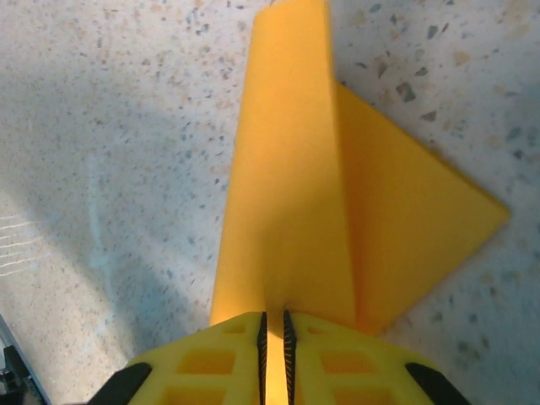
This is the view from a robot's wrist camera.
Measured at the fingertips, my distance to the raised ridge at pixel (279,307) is 0.006 m.
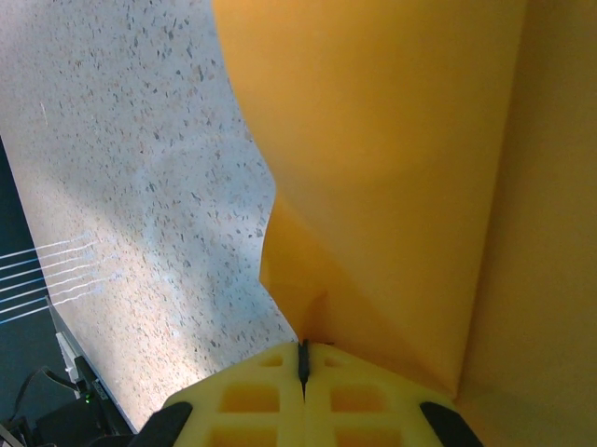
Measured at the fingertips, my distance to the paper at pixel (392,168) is 0.053 m.
